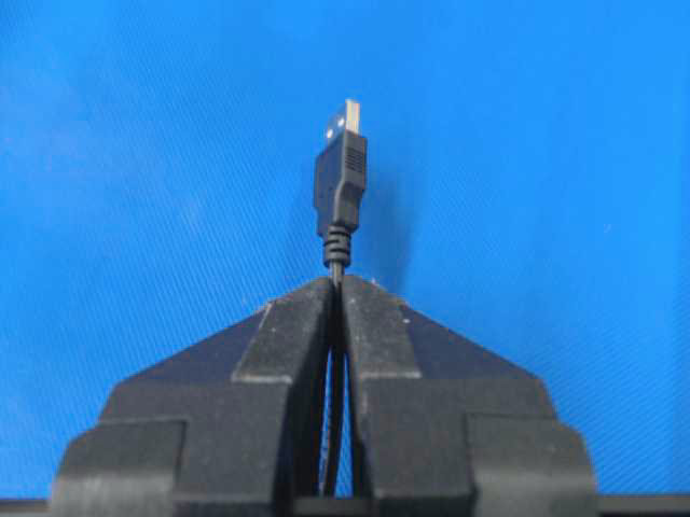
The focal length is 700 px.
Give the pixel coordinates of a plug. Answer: x=340, y=178
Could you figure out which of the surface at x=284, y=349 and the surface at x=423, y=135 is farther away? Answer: The surface at x=423, y=135
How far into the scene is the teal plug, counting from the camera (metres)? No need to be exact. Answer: Not in frame
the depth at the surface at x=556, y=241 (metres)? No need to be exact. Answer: 0.19 meters
